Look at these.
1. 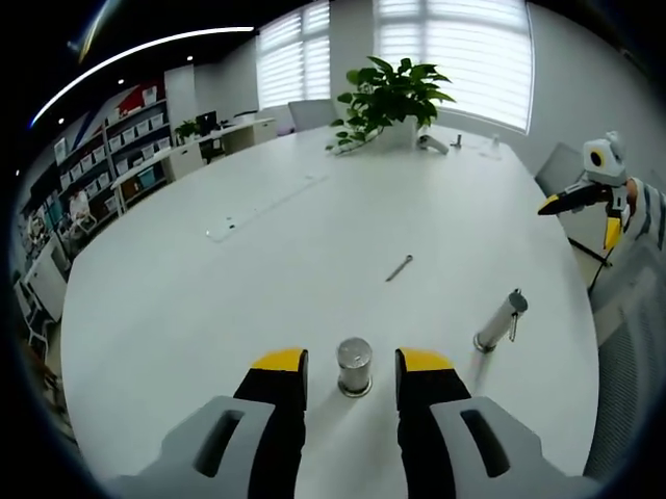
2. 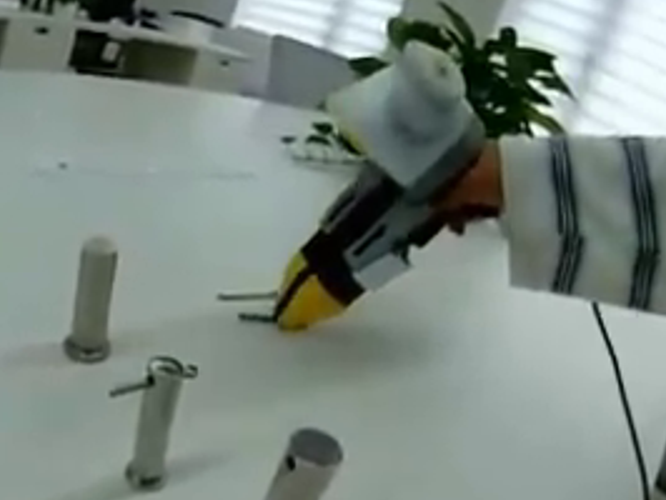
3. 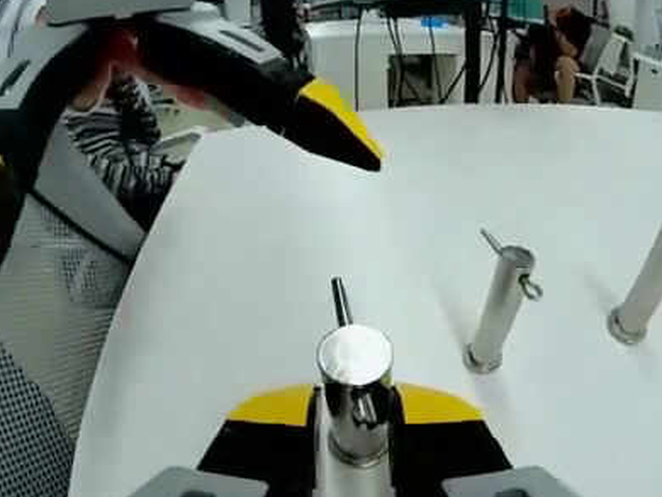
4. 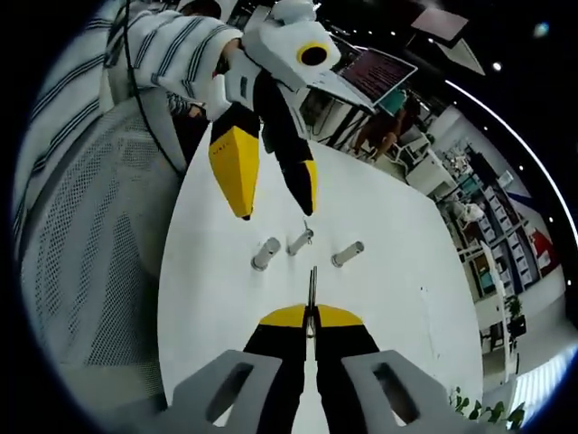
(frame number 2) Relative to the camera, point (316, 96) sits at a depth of 1.55 m.
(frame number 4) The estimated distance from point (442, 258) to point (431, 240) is 0.09 m.
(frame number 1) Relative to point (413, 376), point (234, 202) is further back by 0.32 m.
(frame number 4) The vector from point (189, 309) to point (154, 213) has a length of 0.15 m.
